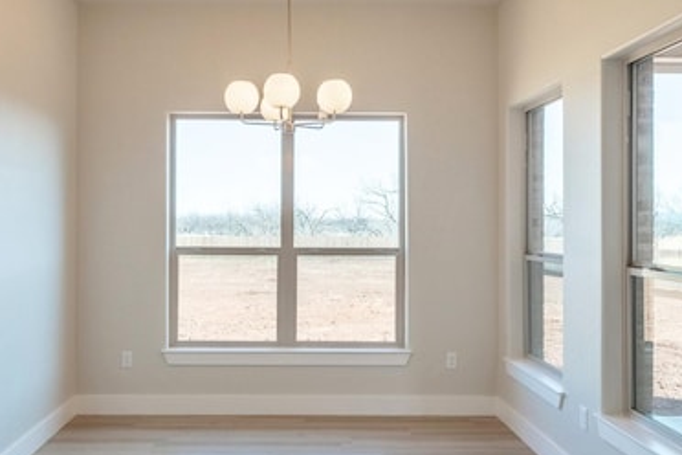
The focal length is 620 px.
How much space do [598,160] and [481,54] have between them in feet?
5.60

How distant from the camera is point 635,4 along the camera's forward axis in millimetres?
2699

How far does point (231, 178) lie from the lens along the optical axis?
4.41 meters

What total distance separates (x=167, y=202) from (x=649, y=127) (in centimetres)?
299

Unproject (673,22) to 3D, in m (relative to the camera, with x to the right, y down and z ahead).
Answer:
(1.28, -0.79, 2.46)

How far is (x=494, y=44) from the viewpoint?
4.44 m

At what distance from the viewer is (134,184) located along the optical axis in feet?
13.9

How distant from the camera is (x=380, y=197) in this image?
452cm

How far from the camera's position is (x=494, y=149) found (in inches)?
175

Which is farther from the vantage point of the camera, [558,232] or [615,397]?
[558,232]

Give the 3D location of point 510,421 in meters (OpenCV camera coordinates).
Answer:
(1.11, 1.27, 4.20)

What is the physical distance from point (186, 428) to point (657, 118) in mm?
3218

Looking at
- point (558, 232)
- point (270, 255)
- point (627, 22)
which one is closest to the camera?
point (627, 22)

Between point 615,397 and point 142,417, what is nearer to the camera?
point 615,397

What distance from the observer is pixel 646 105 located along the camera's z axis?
2876mm

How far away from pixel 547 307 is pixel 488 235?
73cm

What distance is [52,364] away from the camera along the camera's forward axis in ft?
12.5

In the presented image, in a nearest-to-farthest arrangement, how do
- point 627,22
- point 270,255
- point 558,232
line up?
point 627,22
point 558,232
point 270,255

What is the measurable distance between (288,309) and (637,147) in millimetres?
2493

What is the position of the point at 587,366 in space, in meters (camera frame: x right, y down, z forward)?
(1.20, 0.68, 3.15)

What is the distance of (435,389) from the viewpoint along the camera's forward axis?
4.45 m

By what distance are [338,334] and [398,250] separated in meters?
0.75
